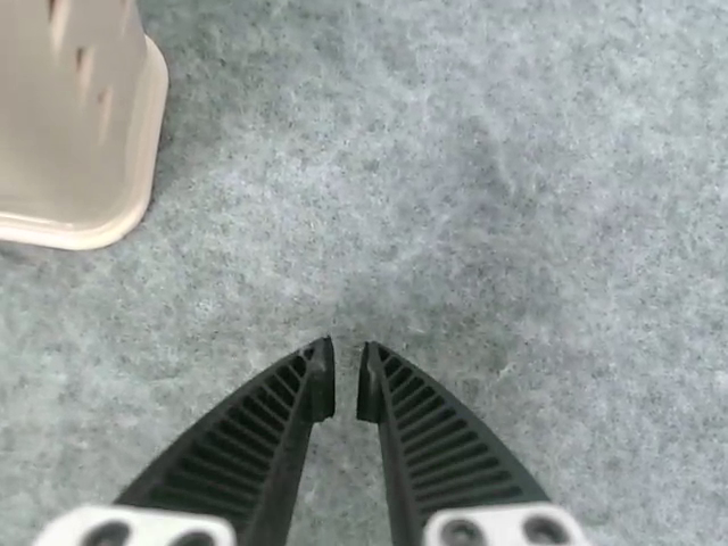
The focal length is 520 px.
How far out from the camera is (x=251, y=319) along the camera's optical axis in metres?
0.15

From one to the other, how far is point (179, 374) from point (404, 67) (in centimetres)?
12.4

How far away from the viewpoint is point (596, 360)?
6.86 inches

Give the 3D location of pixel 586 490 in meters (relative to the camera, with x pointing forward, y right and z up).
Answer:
(0.165, 0.072, -0.071)

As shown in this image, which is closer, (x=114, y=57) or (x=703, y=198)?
(x=114, y=57)

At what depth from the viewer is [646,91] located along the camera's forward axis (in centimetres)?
19.9

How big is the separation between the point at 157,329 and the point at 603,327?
144 millimetres

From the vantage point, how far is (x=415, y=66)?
0.592 ft

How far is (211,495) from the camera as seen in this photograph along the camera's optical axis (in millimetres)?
80

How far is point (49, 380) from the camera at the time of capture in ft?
0.46

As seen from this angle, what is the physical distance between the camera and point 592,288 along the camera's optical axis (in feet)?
0.59

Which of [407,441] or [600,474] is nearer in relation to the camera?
[407,441]

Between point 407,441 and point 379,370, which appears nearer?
point 407,441

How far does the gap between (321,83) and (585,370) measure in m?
0.13

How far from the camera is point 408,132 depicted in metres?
0.17

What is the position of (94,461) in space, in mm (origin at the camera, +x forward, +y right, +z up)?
(139, -71, -52)

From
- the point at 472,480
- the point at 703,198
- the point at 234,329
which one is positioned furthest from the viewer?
the point at 703,198

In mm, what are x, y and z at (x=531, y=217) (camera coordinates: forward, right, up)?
(179, 60, 17)

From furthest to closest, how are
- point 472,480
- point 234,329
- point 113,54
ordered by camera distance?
point 234,329
point 113,54
point 472,480

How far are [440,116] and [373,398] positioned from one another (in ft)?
0.35

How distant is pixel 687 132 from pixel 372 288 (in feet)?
0.46

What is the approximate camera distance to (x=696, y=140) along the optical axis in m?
0.20
